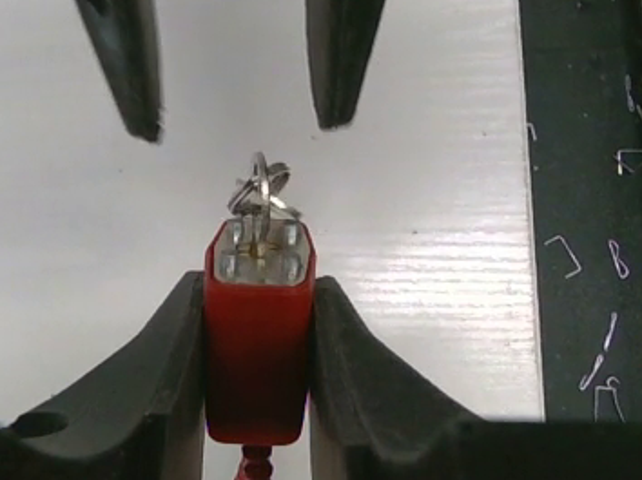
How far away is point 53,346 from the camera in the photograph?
23.2cm

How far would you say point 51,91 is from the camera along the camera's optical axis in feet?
0.806

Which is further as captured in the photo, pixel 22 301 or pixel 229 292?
pixel 22 301

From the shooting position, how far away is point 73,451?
0.060 m

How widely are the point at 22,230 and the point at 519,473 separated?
233mm

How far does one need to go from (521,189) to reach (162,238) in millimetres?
116

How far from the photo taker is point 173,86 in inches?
9.44

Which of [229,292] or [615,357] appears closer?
[229,292]

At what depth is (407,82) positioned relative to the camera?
0.230 m

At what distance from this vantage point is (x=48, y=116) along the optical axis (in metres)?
0.244

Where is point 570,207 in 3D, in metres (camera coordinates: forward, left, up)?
(0.234, -0.081, 0.011)

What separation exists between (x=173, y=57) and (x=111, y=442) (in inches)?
7.79

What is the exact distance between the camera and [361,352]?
0.102 meters

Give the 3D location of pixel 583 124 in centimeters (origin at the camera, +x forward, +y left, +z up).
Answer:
(23.7, -8.7, 3.9)

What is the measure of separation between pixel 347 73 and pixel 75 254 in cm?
16.4

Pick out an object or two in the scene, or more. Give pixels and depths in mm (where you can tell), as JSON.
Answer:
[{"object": "silver key", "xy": [260, 191], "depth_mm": 128}, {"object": "small red cable lock", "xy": [258, 352]}]

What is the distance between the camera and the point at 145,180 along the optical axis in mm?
236

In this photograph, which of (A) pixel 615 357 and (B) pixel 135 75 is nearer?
(B) pixel 135 75
